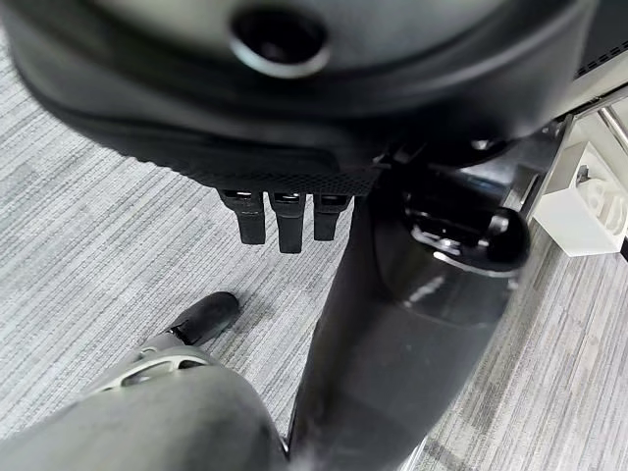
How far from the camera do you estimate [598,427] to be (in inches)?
39.55

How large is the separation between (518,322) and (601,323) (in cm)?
42.3

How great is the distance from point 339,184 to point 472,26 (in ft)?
0.15

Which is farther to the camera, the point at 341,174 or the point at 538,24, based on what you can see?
the point at 341,174

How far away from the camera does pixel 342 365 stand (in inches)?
3.39

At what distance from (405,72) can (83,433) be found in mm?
179

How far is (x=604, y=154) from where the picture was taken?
0.86 m

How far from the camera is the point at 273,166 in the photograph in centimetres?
7.1

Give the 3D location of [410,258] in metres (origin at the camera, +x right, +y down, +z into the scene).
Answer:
(0.019, 0.003, 0.068)

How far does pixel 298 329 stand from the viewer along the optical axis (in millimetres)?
662

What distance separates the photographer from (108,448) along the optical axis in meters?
0.12

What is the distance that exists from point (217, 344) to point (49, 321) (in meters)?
0.28

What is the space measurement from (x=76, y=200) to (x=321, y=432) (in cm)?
65.1

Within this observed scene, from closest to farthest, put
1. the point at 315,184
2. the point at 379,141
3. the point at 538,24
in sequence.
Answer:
the point at 538,24, the point at 379,141, the point at 315,184

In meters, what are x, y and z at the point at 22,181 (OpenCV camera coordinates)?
(-0.534, -0.115, 0.514)

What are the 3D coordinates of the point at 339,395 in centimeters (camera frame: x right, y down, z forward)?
(0.3, 4.5, 8.9)

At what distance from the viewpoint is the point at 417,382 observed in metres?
0.08

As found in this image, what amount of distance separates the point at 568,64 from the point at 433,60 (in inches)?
0.81

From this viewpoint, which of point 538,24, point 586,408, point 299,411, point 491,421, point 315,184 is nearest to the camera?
point 538,24

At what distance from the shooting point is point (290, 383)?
0.64 m

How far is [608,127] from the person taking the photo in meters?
0.80

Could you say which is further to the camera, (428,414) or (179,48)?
(428,414)

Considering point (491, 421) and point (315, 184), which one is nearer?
point (315, 184)
